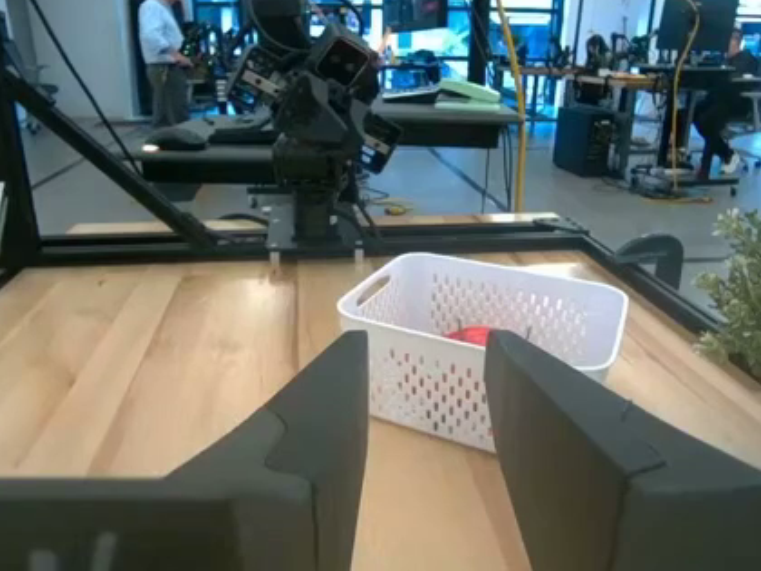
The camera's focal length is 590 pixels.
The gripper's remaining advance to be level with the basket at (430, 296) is 39.4cm.
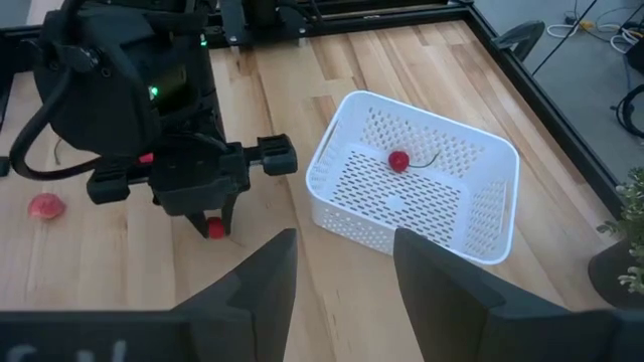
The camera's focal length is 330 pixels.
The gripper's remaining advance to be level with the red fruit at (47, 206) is 21.8cm.
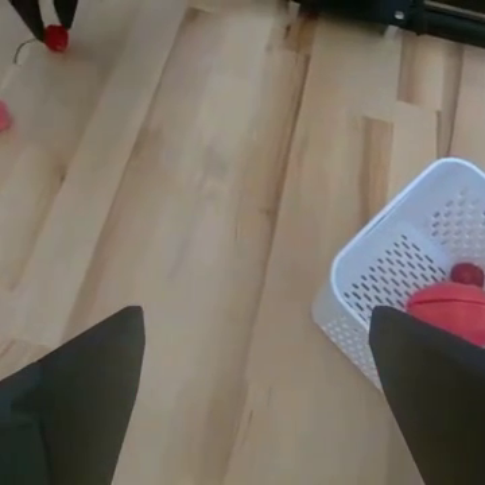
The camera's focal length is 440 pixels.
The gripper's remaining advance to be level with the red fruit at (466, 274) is 22.0cm.
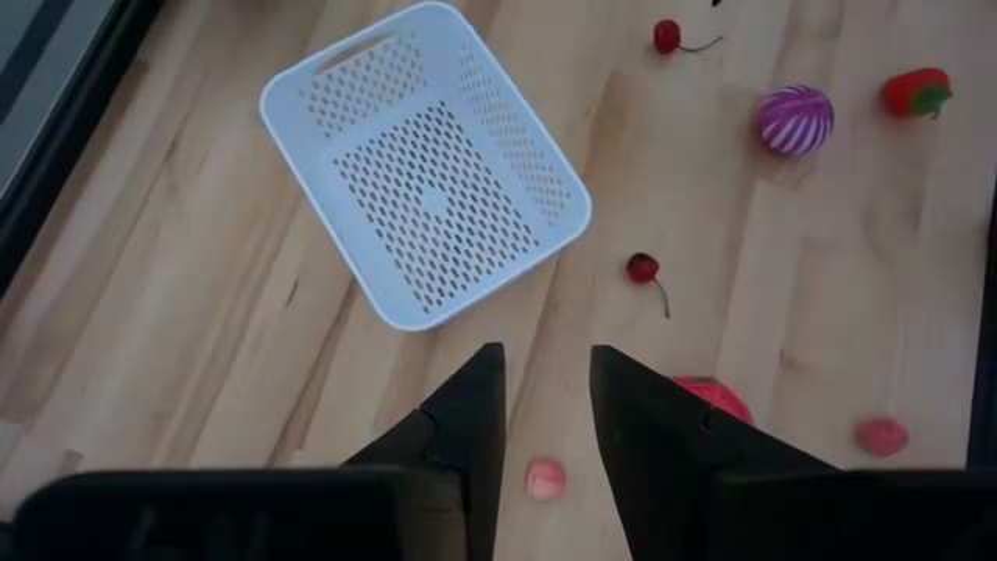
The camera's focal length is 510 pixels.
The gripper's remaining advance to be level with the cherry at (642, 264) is 26.5cm.
